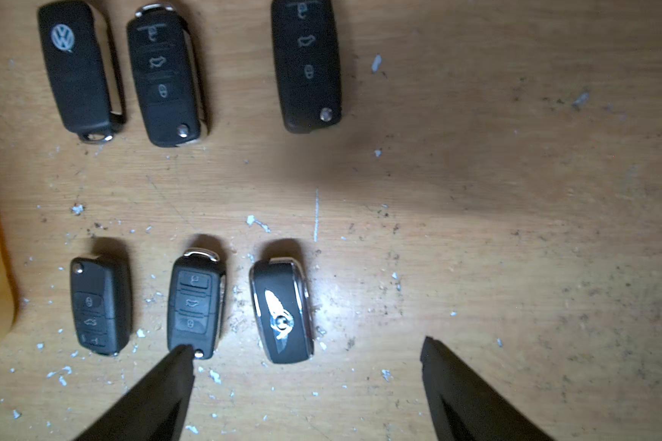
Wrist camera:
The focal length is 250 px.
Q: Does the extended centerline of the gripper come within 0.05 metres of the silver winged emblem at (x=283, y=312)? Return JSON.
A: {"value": true}
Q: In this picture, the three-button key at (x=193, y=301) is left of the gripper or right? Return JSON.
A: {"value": "left"}
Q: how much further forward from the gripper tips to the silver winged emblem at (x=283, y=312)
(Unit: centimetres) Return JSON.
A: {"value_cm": 4.7}
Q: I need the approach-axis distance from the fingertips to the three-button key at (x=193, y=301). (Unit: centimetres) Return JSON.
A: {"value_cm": 5.3}
